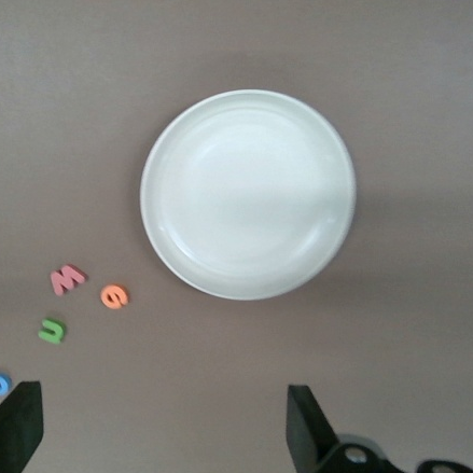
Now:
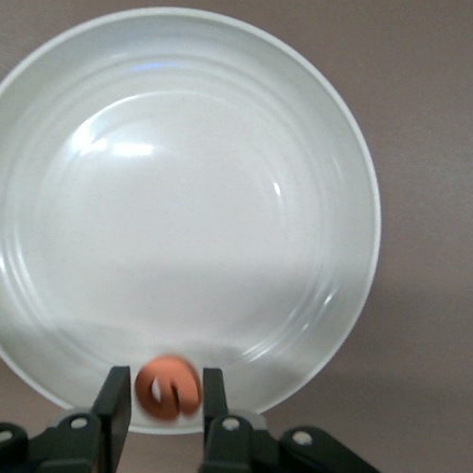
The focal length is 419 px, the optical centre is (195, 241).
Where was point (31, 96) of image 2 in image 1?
[166, 147]
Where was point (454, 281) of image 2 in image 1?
[403, 193]
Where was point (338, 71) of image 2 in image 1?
[318, 94]
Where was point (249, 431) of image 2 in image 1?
on the gripper
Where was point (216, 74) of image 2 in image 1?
[254, 114]
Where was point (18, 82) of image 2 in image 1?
[160, 143]
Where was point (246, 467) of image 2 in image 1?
on the gripper
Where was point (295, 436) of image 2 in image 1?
on the gripper
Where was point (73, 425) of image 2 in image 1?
on the gripper
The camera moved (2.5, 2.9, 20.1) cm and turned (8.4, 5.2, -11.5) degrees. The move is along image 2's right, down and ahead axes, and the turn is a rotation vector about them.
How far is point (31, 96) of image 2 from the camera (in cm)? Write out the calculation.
Same point in image 1: (166, 147)
Lens distortion: small
Without the rotation = (166, 147) rotated by (-8.4, -5.2, 11.5) degrees = (142, 201)
Parallax in x = 142 - 31 = 111 px
Pixels from centre = 142 - 195 = -53 px
Depth = (focal length * move right - pixels from centre * move ahead) / parallax = (419 * 2.5 - (-53) * 20.1) / 111 = (1047.5 - (-1065.3)) / 111 = 2112.8 / 111 = 19.0 cm
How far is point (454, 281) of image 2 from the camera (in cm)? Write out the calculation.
Same point in image 1: (403, 193)
Lens distortion: small
Without the rotation = (403, 193) rotated by (-8.4, -5.2, 11.5) degrees = (357, 292)
Parallax in x = 357 - 454 = -97 px
Pixels from centre = 357 - 195 = 162 px
Depth = (focal length * move right - pixels from centre * move ahead) / parallax = (419 * 2.5 - 162 * 20.1) / (-97) = (1047.5 - 3256.2) / (-97) = -2208.7 / (-97) = 22.8 cm
